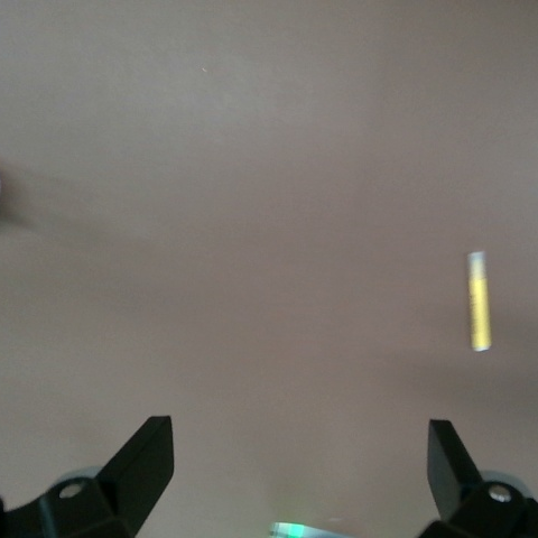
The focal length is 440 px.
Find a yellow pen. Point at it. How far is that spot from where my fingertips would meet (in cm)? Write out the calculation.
Where the fingertips would meet: at (304, 428), depth ≈ 16.4 cm
Yellow pen: at (481, 341), depth ≈ 57.8 cm
Forward = object depth − fingertip depth = 57.8 − 16.4 = 41.4 cm
Right of the fingertips ≈ 20.8 cm
Down from the fingertips ≈ 3.4 cm
Distance = √(forward² + right² + down²) = √(41.4² + 20.8² + 3.4²) = 46.5 cm
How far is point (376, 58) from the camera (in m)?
0.525
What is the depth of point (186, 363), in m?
0.625
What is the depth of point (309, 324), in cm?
59.9
